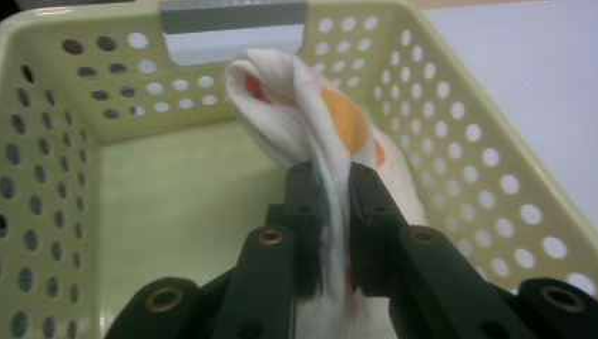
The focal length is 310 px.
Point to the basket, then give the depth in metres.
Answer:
[83, 127], 0.179 metres

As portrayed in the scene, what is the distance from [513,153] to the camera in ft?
0.444

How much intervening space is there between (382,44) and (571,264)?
0.513 feet

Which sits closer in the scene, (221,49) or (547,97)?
(221,49)

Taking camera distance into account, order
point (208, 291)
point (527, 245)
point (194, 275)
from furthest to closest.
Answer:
point (194, 275), point (527, 245), point (208, 291)

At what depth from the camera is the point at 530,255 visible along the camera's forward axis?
5.30 inches

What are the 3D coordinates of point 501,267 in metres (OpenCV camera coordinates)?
(0.099, 0.048, 0.149)

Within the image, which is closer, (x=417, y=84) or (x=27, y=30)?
(x=27, y=30)

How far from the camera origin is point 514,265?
14.3 cm

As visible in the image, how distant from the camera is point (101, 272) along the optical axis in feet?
0.530

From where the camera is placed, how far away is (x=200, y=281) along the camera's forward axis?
6.57 inches

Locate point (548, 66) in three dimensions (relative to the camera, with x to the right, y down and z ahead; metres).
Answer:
(0.253, -0.105, 0.310)

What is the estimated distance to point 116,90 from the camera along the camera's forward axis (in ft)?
0.578

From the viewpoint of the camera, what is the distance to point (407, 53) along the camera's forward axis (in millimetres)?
189

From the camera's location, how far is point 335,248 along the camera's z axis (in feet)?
0.287

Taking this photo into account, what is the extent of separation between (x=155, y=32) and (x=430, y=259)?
166 millimetres

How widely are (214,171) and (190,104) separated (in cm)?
4.6

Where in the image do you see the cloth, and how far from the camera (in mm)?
(318, 127), 99 mm

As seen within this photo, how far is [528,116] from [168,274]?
30.9 cm
